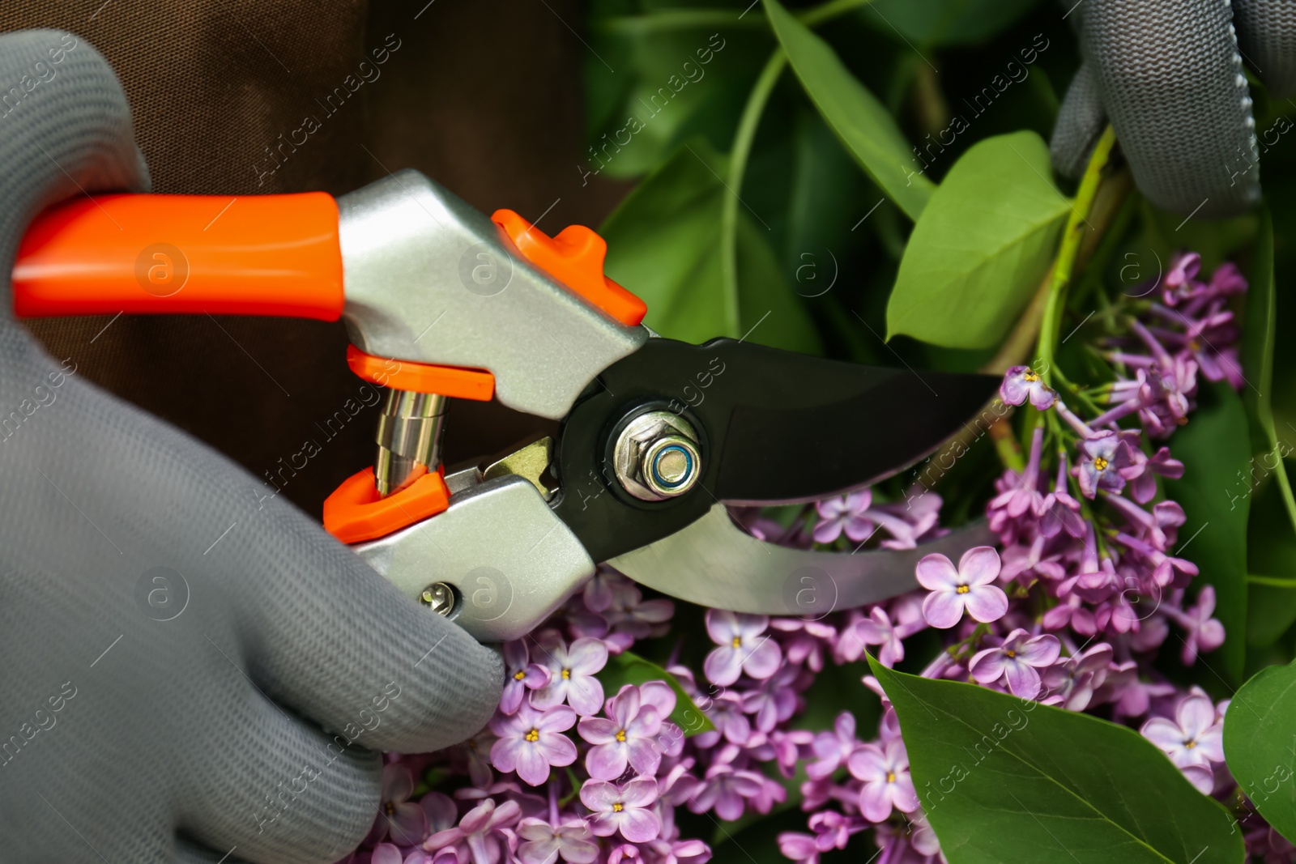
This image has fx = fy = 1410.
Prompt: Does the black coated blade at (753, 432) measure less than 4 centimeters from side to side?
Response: yes

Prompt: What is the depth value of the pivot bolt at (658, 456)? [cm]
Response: 23.1 centimeters

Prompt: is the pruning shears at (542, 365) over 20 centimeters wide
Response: no

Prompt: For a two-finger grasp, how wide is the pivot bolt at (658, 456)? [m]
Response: 0.015 meters

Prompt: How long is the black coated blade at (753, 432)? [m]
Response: 0.075 meters

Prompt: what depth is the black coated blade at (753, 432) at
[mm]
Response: 241 millimeters

